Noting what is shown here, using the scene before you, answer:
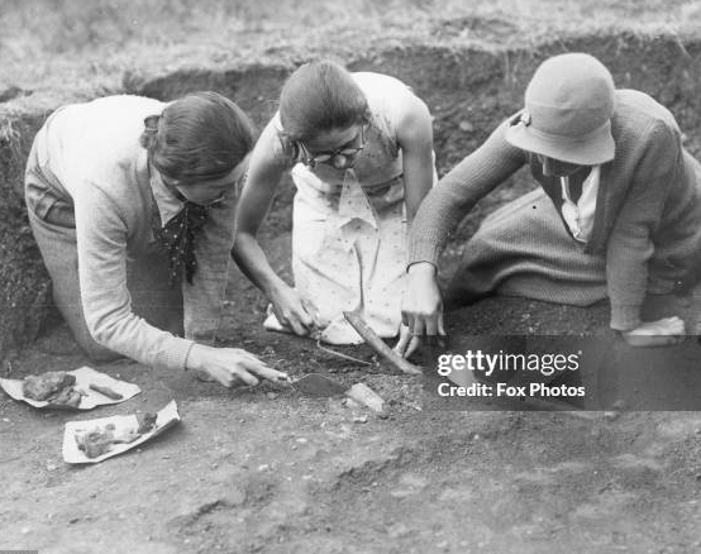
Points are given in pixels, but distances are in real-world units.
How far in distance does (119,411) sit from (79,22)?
2985 mm

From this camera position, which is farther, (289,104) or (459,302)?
(459,302)

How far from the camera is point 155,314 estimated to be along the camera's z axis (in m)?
3.67

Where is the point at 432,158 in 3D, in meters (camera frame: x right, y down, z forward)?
(0.28, -0.40, 3.46)

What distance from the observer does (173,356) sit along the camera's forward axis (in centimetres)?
296

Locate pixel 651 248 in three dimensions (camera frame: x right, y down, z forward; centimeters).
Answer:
(93, -9, 312)

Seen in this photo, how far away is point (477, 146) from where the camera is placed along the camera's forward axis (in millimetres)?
4449

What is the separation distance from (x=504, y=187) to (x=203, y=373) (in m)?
1.78

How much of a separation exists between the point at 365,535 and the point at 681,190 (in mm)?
1496

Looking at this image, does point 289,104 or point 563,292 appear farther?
point 563,292

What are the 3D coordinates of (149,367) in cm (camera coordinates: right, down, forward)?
(-68, 31, 346)

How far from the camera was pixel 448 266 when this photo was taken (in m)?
4.32

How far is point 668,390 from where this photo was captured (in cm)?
315

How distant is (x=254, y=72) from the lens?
4.49 metres

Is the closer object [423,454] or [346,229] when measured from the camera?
[423,454]

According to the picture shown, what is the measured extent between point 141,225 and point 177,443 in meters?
0.68

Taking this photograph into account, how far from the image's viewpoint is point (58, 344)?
3.67m

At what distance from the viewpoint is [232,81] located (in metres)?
4.49

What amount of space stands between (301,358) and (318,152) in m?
0.85

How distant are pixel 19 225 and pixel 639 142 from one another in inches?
85.2

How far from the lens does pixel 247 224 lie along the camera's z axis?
3643 millimetres
